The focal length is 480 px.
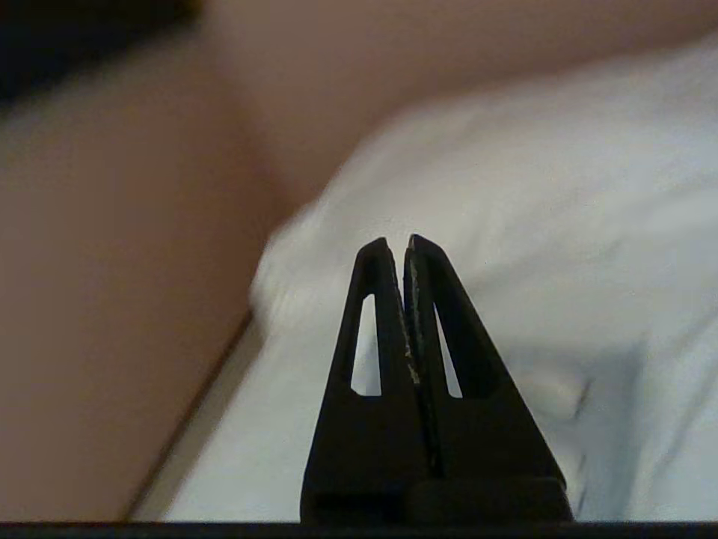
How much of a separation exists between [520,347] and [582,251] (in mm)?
229

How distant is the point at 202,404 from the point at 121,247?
2.165ft

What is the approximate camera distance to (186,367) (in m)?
1.817

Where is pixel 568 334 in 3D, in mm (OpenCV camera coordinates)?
(340, 105, 776)

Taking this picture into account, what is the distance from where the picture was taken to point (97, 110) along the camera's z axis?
62.06 inches

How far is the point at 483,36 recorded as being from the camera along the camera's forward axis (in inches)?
74.22

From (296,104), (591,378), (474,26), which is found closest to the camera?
(591,378)

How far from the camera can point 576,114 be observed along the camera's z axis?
3.077 ft

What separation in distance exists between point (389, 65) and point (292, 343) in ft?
4.820

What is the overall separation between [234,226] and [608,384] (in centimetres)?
174.6

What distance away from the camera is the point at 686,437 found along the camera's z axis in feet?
1.904

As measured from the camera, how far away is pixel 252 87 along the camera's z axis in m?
2.250

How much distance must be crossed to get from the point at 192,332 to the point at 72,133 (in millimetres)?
789

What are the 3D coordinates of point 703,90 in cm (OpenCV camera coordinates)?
(77.2, -40.0, 106.7)

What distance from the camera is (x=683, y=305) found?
2.424 ft

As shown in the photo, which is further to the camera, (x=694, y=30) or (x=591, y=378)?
(x=694, y=30)

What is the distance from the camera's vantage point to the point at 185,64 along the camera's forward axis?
6.349 ft

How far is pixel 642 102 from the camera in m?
1.014

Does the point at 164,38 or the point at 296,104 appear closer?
the point at 164,38

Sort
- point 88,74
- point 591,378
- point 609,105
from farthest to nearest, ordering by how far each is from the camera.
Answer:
point 88,74
point 609,105
point 591,378

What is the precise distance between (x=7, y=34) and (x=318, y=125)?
1223 mm

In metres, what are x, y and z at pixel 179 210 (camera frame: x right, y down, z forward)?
(-0.680, -0.222, 1.859)

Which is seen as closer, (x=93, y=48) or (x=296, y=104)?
(x=93, y=48)
